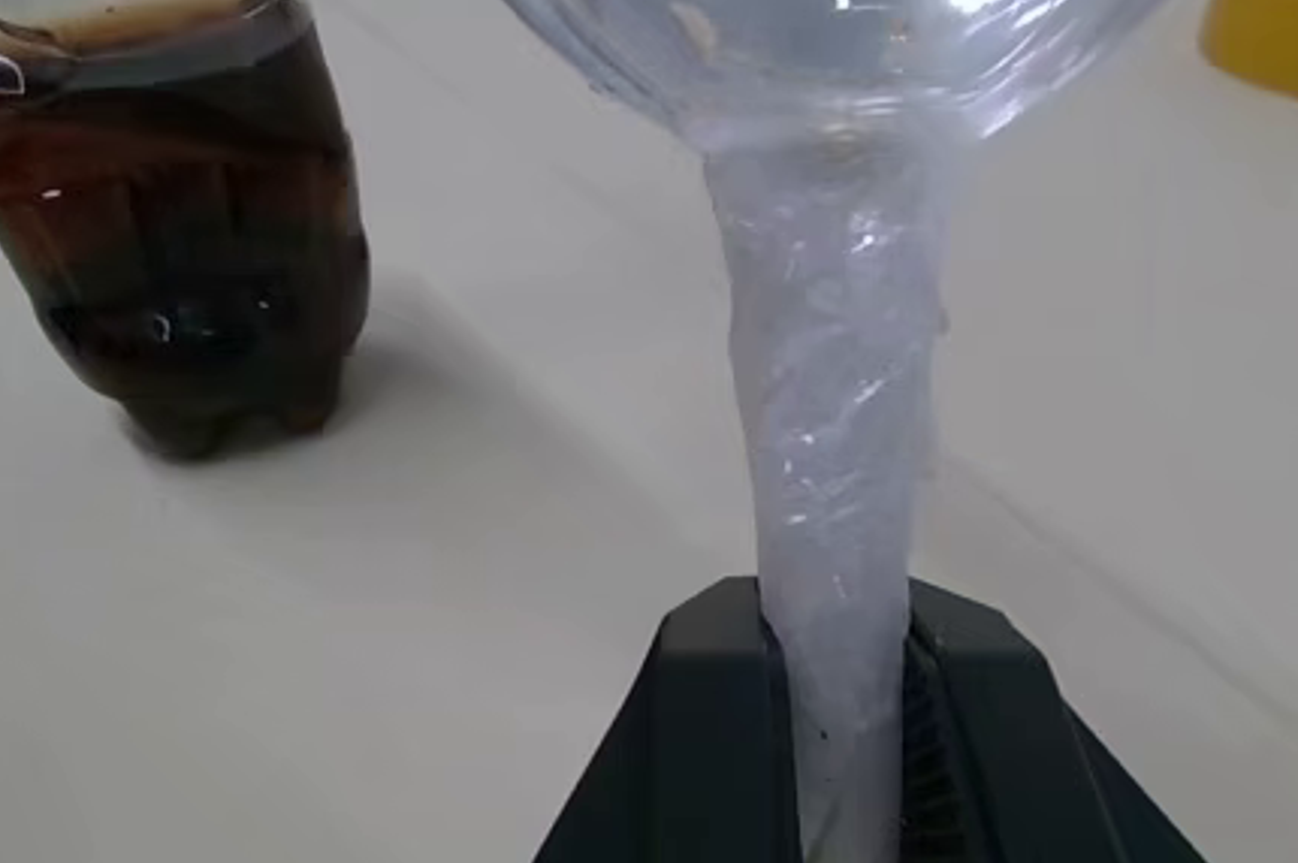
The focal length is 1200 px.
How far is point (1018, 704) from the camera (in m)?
0.07
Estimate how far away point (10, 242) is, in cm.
23.0
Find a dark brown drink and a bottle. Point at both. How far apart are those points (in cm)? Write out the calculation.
Dark brown drink: at (155, 155), depth ~ 22.2 cm
Bottle: at (110, 16), depth ~ 20.7 cm
Gap across the image ~ 2.0 cm
Depth gap = 22.2 - 20.7 = 1.5 cm
Distance = sqrt(gap across the image**2 + depth gap**2) = sqrt(2.0**2 + 1.5**2) = 2.5 cm
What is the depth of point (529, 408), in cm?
27.6
